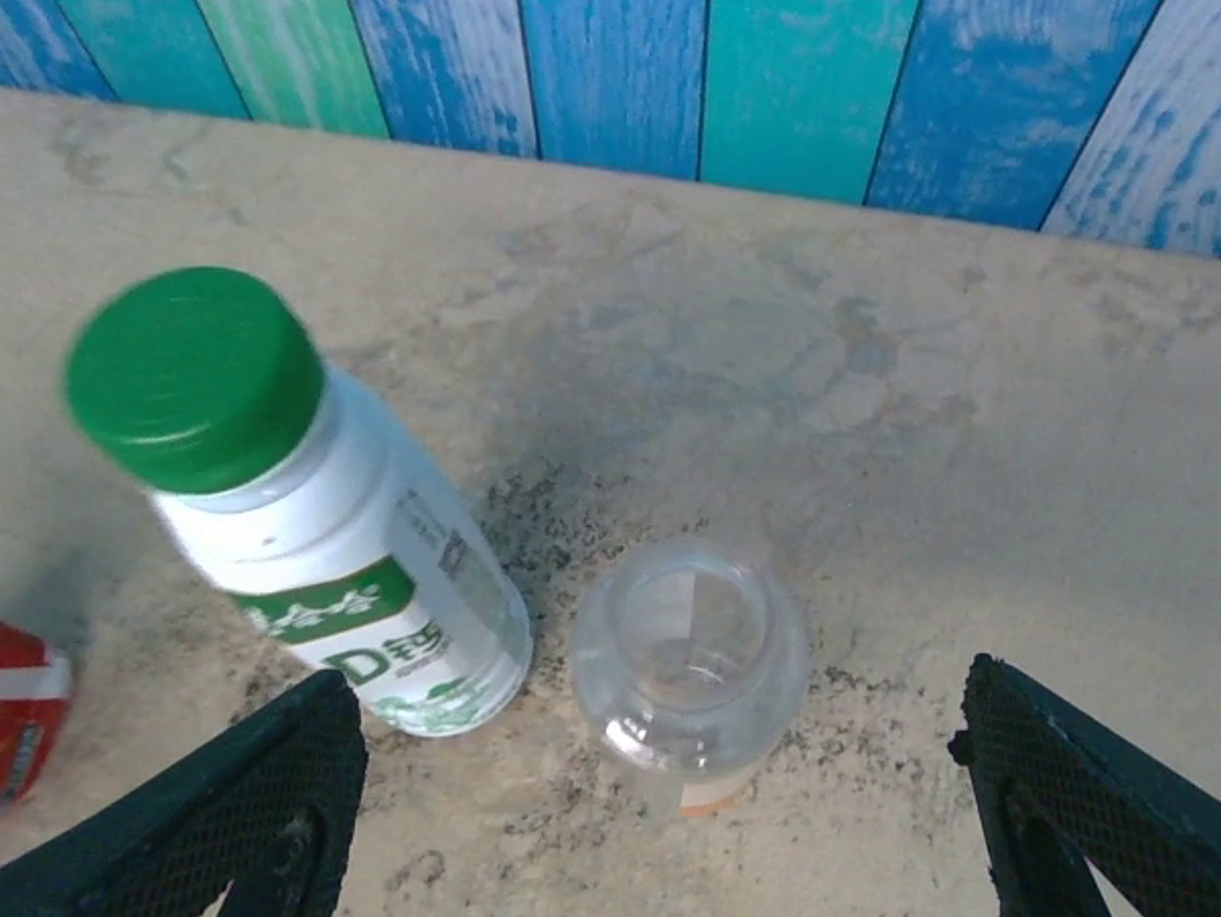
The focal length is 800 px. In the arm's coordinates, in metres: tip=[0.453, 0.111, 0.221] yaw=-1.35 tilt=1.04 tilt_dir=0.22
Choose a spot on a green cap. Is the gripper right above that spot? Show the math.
Green cap: pixel (193, 380)
Going straight down, the gripper lands at: (664, 850)
Offset right in the image ~ -0.079 m
Offset up in the image ~ 0.056 m
Image right, in the arm's axes = (cos(yaw), sin(yaw)) = (cos(-1.35), sin(-1.35)) = (0.219, -0.976)
Image up, in the arm's axes = (-sin(yaw), cos(yaw)) = (0.976, 0.219)
Move = offset right * image right + offset up * image up = -0.079 * (0.219, -0.976) + 0.056 * (0.976, 0.219) = (0.037, 0.089) m
Target = tip + move = (0.453, 0.111) + (0.037, 0.089) = (0.490, 0.200) m
Length of the move = sqrt(0.037**2 + 0.089**2) = 0.096 m
Lined up (within 0.02 m)? 0.096 >= 0.02, so no
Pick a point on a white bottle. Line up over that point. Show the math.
White bottle: pixel (355, 567)
Going straight down, the gripper lands at: (664, 850)
Offset right in the image ~ -0.066 m
Offset up in the image ~ 0.044 m
Image right, in the arm's axes = (cos(yaw), sin(yaw)) = (cos(-1.35), sin(-1.35)) = (0.219, -0.976)
Image up, in the arm's axes = (-sin(yaw), cos(yaw)) = (0.976, 0.219)
Move = offset right * image right + offset up * image up = -0.066 * (0.219, -0.976) + 0.044 * (0.976, 0.219) = (0.028, 0.074) m
Target = tip + move = (0.453, 0.111) + (0.028, 0.074) = (0.481, 0.185) m
Length of the move = sqrt(0.028**2 + 0.074**2) = 0.079 m
Lined up before moving (within 0.02 m)? 0.079 >= 0.02, so no
